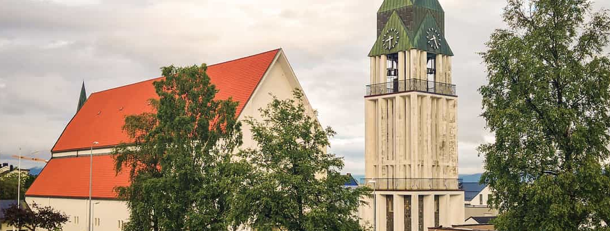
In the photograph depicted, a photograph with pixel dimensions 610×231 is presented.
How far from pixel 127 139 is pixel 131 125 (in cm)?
2707

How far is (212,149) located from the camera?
3295cm

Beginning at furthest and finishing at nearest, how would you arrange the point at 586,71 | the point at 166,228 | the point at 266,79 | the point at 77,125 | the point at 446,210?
the point at 77,125 → the point at 446,210 → the point at 266,79 → the point at 166,228 → the point at 586,71

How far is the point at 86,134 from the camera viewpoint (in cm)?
7062

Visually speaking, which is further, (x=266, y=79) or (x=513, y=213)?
(x=266, y=79)

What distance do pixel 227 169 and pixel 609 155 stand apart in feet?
47.9

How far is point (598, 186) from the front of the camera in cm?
2429

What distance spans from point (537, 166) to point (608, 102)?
347cm

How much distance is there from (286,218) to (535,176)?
30.7 feet

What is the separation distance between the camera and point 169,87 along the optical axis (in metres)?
33.6

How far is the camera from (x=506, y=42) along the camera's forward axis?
2703 centimetres

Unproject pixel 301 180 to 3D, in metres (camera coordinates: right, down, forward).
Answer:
(-0.14, 2.42, 27.34)

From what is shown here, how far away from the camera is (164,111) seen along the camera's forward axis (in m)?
32.5

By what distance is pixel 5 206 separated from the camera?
251ft

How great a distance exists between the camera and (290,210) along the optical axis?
88.4ft

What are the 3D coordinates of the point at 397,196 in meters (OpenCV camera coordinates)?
(8.17, 7.09, 63.59)

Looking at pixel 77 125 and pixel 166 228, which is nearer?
pixel 166 228

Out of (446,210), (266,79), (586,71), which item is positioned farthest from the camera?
(446,210)

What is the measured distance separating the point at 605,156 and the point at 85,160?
5243cm

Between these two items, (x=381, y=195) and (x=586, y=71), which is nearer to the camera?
(x=586, y=71)

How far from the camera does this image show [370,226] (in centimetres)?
3103

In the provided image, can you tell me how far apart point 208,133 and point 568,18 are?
53.0 feet

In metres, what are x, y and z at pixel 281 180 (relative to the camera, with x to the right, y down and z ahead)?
(-0.89, 2.45, 27.40)
